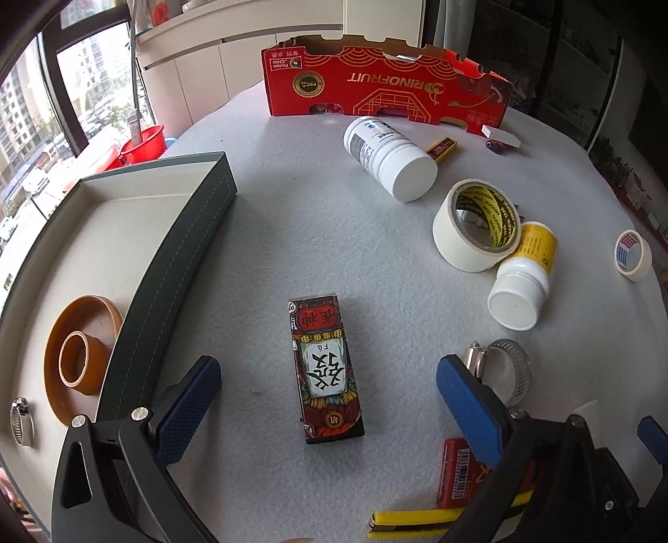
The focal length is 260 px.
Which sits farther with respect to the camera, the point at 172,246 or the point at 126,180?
the point at 126,180

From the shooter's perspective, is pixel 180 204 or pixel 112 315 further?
pixel 180 204

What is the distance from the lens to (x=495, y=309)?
0.379ft

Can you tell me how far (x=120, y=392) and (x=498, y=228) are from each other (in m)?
0.220

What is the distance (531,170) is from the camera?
21.1 centimetres

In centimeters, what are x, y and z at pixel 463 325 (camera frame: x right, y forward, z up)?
(7.2, 12.1, -2.1)

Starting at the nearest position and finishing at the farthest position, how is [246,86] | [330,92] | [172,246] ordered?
1. [172,246]
2. [330,92]
3. [246,86]

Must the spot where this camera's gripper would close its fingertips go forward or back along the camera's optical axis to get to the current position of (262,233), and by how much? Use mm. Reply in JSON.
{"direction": "forward", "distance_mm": 23}

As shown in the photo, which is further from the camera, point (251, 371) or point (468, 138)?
point (468, 138)

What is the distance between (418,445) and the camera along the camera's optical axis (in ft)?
0.302

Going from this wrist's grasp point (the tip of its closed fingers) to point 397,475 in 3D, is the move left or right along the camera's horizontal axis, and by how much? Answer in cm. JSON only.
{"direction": "right", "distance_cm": 3.0}

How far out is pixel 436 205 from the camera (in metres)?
0.166

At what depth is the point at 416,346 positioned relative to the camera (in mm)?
116

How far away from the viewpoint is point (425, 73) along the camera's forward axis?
18.9 centimetres

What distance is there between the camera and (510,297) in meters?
0.102

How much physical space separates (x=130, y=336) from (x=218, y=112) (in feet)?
1.097

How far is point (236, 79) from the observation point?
85.3 centimetres

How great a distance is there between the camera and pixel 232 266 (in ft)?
0.464

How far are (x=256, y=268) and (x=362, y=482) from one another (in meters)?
0.121

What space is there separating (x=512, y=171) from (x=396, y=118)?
0.146 m

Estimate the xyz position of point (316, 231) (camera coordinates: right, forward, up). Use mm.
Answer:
(-7, 153, 32)

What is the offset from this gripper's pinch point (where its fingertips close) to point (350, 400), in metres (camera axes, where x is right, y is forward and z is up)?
(0.009, -0.035, -0.011)

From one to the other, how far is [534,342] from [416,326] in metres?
0.080

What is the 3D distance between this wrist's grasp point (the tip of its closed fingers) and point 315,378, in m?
0.031

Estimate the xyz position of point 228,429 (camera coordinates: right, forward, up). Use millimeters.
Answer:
(-45, 96, -65)

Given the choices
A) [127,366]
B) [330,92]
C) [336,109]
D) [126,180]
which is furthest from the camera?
[336,109]

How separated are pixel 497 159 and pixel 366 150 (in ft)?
0.574
